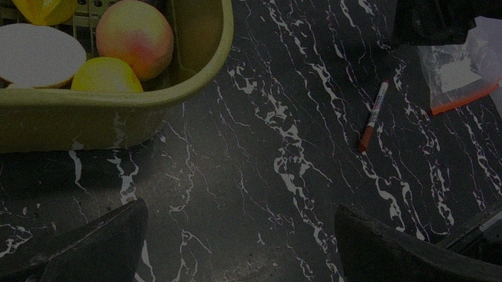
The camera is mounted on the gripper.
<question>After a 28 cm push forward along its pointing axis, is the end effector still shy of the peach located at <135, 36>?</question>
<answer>No.</answer>
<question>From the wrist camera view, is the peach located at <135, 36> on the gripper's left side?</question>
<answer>Yes.</answer>
